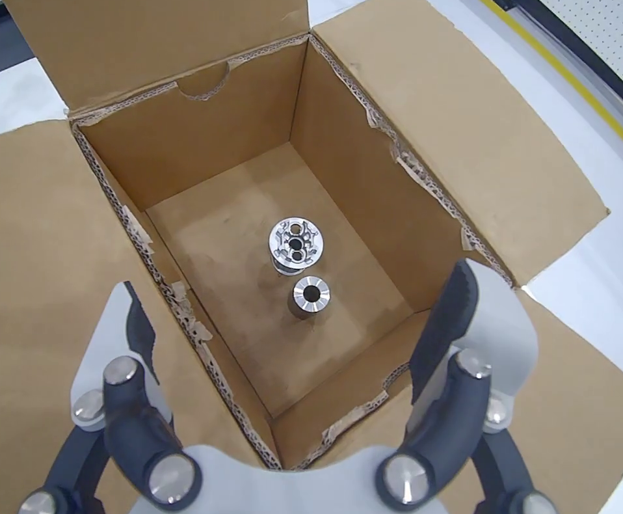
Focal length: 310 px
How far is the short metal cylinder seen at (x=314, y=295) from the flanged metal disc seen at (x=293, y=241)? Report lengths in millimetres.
Somewhere around 60 millimetres.
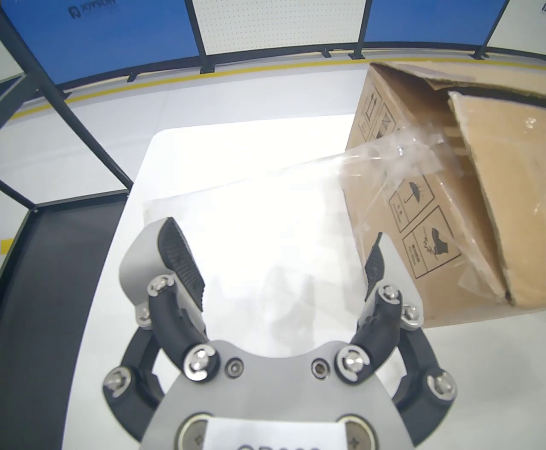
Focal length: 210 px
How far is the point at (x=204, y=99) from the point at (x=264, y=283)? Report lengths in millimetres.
Somewhere around 1885 millimetres.
